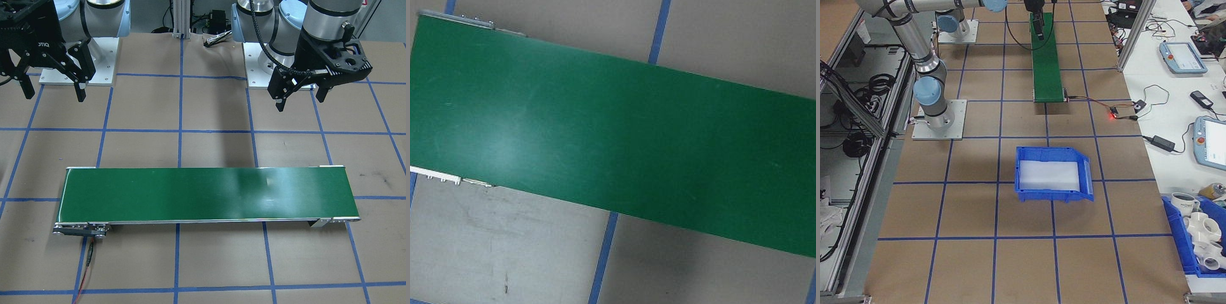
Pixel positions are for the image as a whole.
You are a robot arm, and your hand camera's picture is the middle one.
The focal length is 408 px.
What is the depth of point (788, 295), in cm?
46.8
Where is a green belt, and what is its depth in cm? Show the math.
Position in the image: (645, 152)
Edges: (622, 212), (654, 65)
Size in pixels = sqrt((654 - 622)**2 + (212 - 65)**2) = 150 px
Actual size ~ 14.7 cm
Depth = focal length * actual size / size in pixels = 408 * 14.7 / 150 = 40.0 cm
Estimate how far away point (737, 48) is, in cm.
46.1
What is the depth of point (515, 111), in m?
0.405
